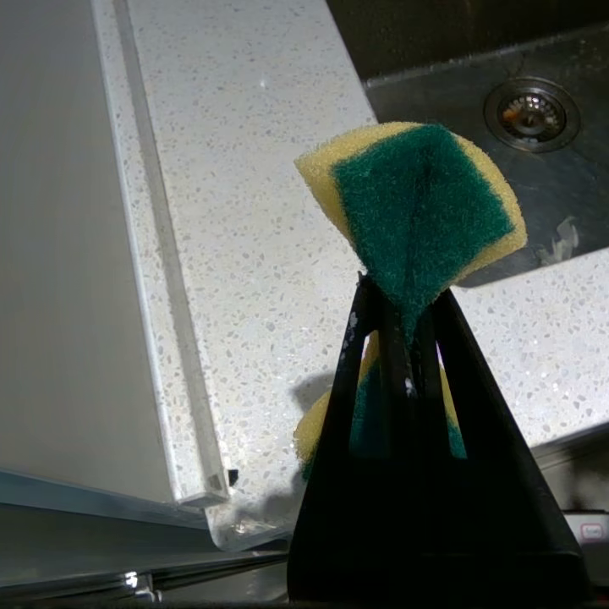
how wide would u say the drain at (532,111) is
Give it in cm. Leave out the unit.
11.0
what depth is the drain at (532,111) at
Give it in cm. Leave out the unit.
65.5
